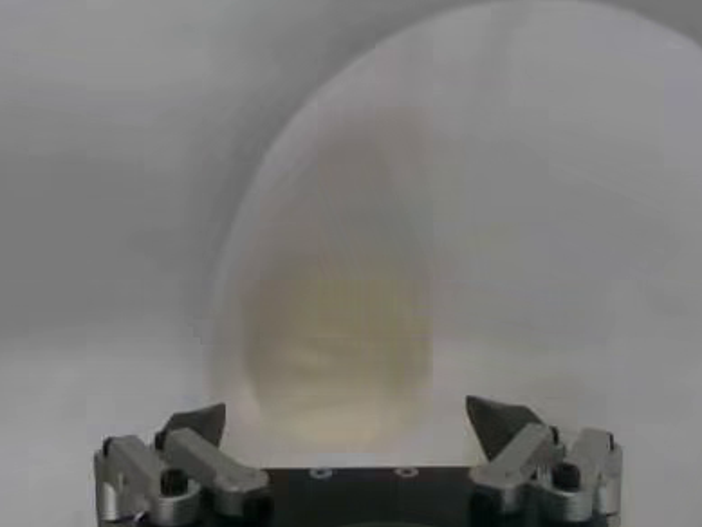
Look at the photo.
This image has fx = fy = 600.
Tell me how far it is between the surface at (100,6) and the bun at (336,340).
0.175 m
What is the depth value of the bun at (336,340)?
0.271 m
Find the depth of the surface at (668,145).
0.303 m
